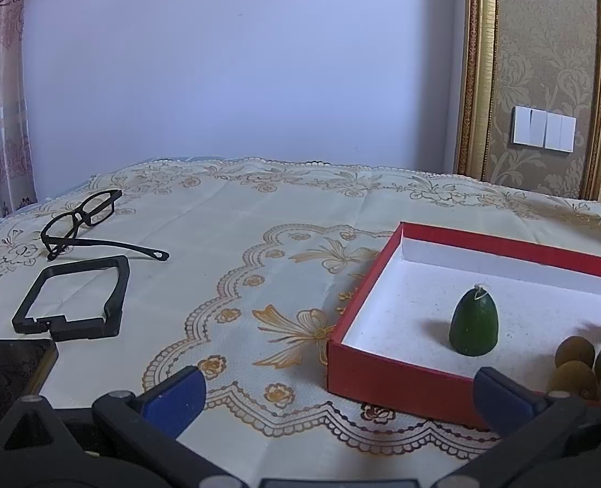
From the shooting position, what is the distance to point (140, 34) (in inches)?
35.30

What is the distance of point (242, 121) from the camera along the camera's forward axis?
963 millimetres

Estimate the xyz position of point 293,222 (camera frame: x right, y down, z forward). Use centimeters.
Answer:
(-0.8, -2.4, 44.0)

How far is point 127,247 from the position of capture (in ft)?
1.164

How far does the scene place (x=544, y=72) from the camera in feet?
2.480

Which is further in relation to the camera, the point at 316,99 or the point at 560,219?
the point at 316,99

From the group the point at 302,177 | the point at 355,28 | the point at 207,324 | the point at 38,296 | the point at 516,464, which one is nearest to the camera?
the point at 516,464

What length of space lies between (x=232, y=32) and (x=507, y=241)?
84.3cm

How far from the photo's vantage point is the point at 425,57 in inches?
34.00

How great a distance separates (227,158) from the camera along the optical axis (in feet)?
3.273

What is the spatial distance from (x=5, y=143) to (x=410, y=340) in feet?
4.172

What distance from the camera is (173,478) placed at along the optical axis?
0.197ft

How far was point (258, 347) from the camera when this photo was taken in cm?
23.7

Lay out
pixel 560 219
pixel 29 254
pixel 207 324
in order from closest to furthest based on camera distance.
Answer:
pixel 207 324, pixel 29 254, pixel 560 219

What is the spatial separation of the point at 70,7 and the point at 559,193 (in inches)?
55.61

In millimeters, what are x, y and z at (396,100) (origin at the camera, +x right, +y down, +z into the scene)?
(222, -346, 912)

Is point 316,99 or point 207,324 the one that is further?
point 316,99

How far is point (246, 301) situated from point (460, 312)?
0.484 ft

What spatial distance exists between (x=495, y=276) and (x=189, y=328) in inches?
9.66

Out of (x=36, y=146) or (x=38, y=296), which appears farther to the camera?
(x=36, y=146)

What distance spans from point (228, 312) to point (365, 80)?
78.8 centimetres

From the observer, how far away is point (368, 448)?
167 millimetres

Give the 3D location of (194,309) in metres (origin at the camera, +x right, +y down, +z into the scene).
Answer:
(-0.075, 0.045, 0.278)
